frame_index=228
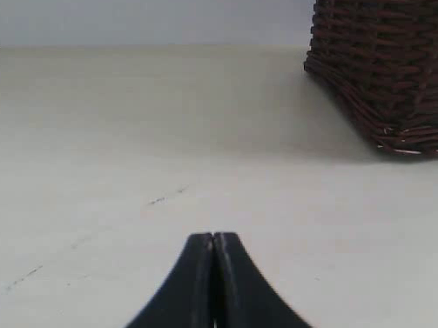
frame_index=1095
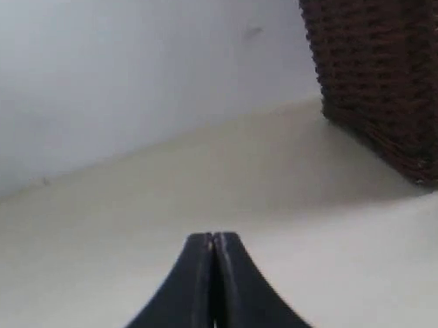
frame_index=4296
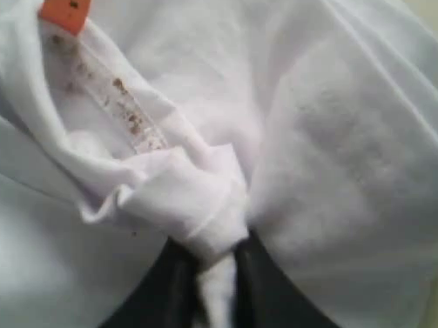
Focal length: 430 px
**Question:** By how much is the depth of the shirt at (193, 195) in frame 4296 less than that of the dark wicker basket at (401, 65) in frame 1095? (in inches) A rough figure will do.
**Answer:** 11

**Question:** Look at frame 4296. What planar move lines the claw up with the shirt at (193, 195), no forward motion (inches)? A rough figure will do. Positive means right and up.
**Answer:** (0, 1)

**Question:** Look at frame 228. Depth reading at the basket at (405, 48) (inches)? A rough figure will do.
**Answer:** 15

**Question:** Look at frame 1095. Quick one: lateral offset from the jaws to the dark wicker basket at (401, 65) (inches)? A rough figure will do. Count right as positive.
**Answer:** 7

